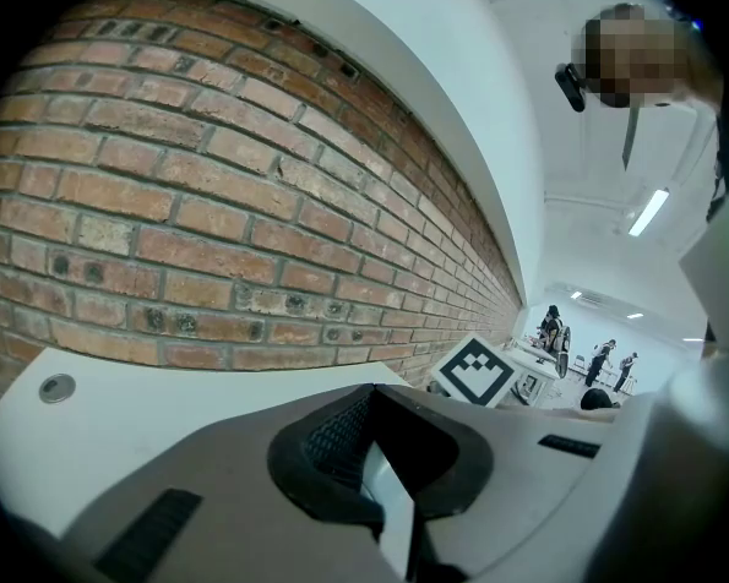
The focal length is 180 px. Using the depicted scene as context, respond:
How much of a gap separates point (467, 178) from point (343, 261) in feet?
1.72

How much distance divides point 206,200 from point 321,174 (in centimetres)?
20.2

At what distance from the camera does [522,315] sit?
2.89 metres

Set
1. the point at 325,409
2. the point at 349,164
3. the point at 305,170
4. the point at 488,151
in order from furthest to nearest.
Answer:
the point at 488,151, the point at 349,164, the point at 305,170, the point at 325,409

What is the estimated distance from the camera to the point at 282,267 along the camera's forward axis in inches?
12.58

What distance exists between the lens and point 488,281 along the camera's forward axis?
1073 millimetres

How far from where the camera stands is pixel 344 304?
0.43 metres

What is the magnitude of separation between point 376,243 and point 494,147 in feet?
1.63

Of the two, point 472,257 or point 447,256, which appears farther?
point 472,257

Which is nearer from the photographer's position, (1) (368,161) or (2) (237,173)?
(2) (237,173)

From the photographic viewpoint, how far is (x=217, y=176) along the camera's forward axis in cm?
21.6

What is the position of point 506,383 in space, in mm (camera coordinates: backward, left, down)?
(-125, -121, 79)

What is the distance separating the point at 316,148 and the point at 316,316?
0.33 m

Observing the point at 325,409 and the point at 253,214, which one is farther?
the point at 253,214

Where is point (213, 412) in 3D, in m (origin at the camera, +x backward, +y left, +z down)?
(-0.207, 0.230, 0.181)

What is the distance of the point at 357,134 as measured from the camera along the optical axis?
328mm

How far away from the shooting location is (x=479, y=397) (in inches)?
4.96

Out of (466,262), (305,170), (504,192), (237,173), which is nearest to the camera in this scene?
(237,173)

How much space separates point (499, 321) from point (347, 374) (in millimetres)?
1939

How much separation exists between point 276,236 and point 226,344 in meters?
0.21

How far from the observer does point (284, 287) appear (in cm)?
33.1

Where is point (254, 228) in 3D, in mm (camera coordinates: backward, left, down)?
(-273, 180, -104)

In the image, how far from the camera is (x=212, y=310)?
0.26m
